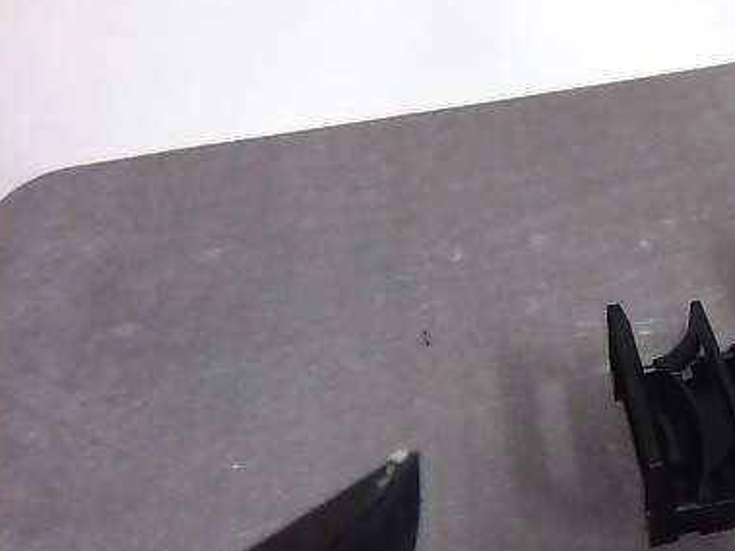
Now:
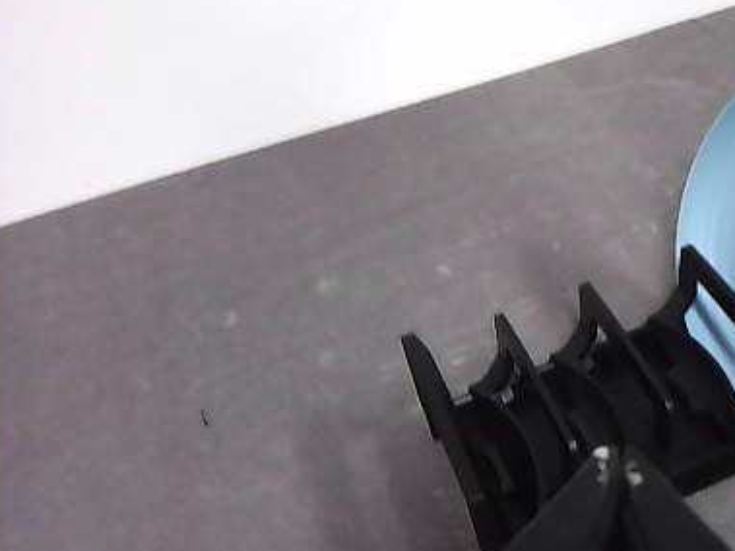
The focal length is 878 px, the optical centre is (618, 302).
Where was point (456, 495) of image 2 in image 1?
[628, 453]
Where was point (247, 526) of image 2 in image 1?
[451, 440]
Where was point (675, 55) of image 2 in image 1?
out of view
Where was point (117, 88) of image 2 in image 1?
[391, 32]
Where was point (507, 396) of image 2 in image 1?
[686, 375]
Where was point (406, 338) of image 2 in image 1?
[612, 306]
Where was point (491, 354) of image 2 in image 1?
[677, 332]
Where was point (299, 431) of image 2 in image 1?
[502, 367]
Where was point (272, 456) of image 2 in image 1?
[477, 384]
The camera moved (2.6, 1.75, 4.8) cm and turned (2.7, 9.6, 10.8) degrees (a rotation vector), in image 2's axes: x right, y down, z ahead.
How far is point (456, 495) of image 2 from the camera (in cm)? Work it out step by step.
Same point in image 1: (628, 453)
Lens distortion: small
Corrected for the turn = (628, 453) rotated by (-2.7, -9.6, -10.8) degrees = (513, 507)
Shift in x = 513 - 456 = 57 px
Pixels from centre = 513 - 618 = -105 px
Depth = (focal length × move right - pixels from centre × move ahead) / shift = (878 × 2.6 - (-105) × 4.8) / 57 = (2282.8 - (-504)) / 57 = 2786.8 / 57 = 48.9 cm
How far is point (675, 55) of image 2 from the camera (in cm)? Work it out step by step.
Same point in image 1: out of view, so can't triangulate
Estimated depth ≈ 83.8 cm
